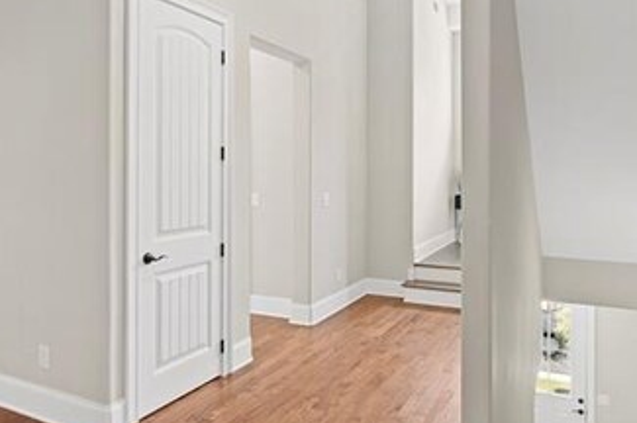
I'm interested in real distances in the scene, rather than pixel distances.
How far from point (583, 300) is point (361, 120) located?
2796 mm

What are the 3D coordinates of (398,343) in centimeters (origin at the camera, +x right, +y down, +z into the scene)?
(64, 103, 445)

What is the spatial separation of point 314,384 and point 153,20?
2.39m

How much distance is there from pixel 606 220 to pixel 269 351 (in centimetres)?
275

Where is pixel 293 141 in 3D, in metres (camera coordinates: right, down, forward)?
(-0.24, -0.67, 5.26)

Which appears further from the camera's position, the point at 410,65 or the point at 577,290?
the point at 410,65

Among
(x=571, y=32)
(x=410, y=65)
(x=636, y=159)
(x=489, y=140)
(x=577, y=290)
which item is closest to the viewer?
(x=489, y=140)

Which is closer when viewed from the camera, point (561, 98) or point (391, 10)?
point (561, 98)

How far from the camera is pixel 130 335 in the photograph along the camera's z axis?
298 cm

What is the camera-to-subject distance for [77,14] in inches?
115

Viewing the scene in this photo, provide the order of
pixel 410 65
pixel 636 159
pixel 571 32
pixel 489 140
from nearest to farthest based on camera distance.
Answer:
1. pixel 489 140
2. pixel 571 32
3. pixel 636 159
4. pixel 410 65

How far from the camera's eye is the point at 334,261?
5456mm

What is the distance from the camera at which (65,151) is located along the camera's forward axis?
2991 millimetres

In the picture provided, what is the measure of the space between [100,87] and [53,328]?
1.32m

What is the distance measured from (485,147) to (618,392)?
6.04 m

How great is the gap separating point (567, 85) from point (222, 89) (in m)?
2.12

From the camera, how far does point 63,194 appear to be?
3010mm

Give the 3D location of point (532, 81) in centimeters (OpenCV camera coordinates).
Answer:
(127, -78, 326)

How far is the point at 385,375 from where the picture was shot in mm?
3779

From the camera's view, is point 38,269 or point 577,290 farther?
point 577,290

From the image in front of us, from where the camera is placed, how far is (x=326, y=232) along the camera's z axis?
17.3 ft

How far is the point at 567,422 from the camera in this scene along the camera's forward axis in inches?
277

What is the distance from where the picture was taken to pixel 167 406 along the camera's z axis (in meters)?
3.27
